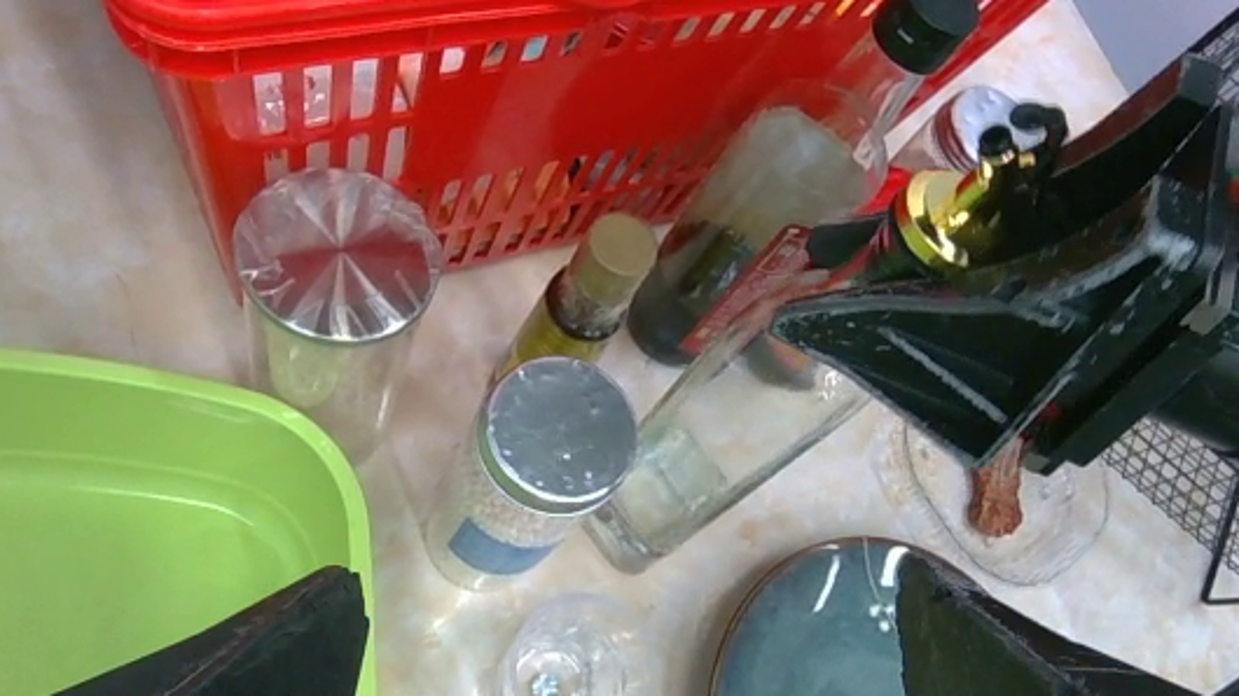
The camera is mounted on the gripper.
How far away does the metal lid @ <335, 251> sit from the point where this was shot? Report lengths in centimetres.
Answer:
31.3 centimetres
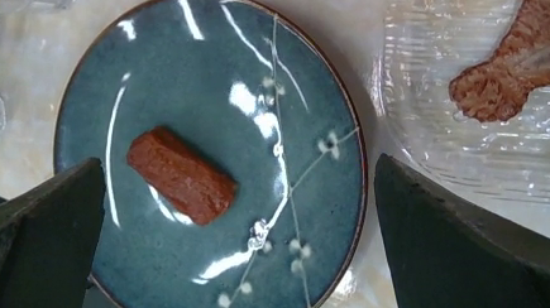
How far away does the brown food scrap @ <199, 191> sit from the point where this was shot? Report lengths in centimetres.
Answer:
29.6 centimetres
